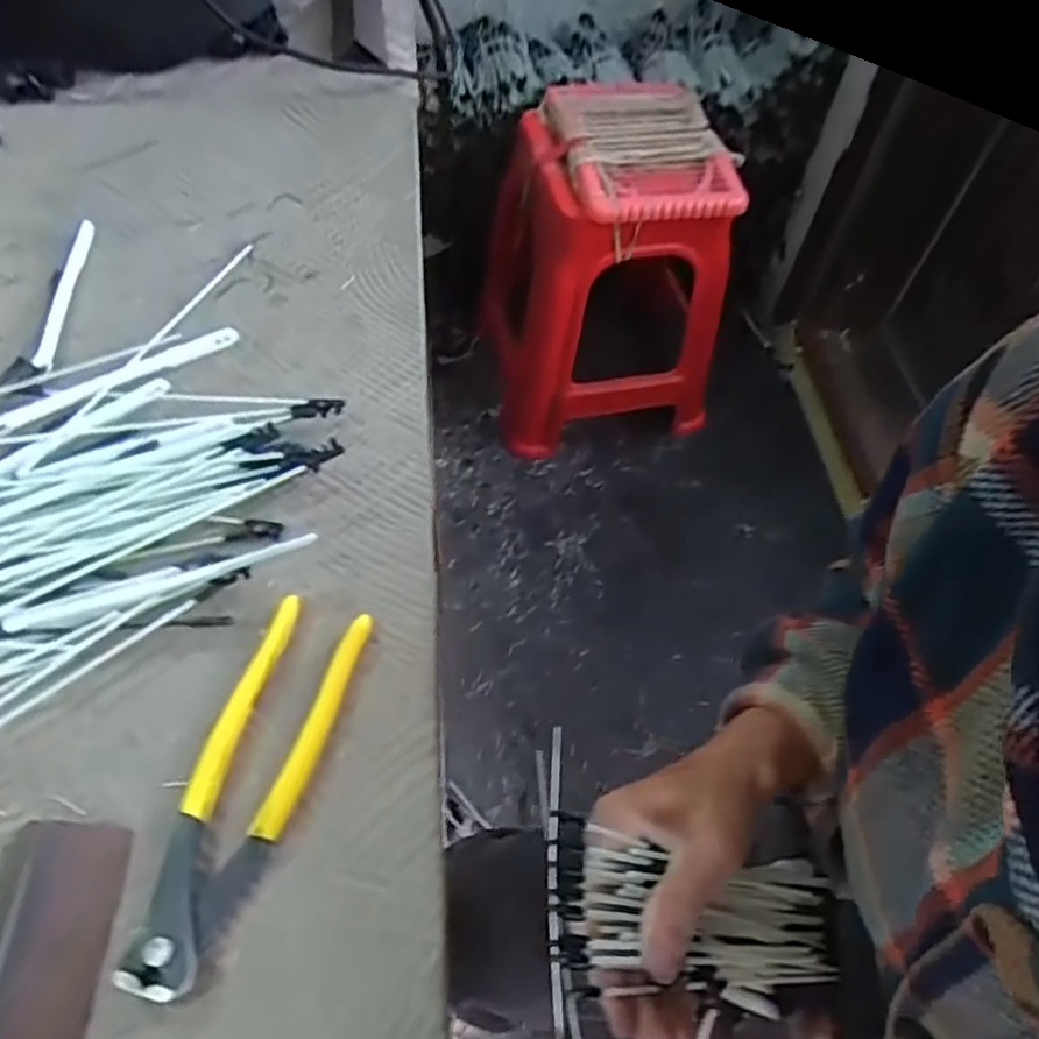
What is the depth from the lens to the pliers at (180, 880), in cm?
32.2
